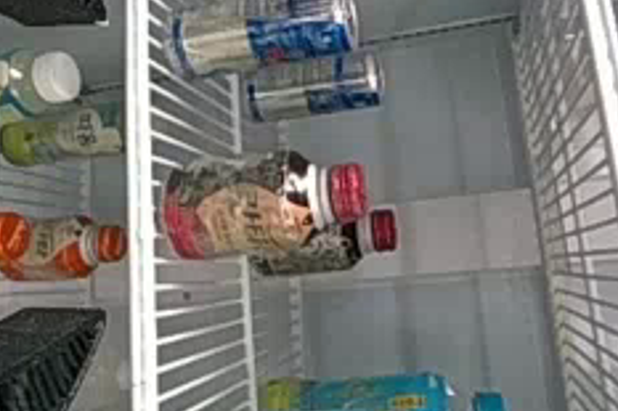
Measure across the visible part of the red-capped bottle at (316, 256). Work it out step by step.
Real size ≈ 12.4 cm
Endpoints: (266, 275), (395, 227)
Apparent size = √((395 - 266)² + (275 - 227)²) = 138 px
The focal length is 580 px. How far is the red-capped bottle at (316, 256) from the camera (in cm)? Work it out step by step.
Distance = focal length × real size / apparent size = 580 × 12.4 / 138 = 52.1 cm
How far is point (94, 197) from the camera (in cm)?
75.8
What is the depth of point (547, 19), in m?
0.464
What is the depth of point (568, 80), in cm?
42.0
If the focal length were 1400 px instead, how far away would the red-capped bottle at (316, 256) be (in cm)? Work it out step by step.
Distance = focal length × real size / apparent size = 1400 × 12.4 / 138 = 125.8 cm
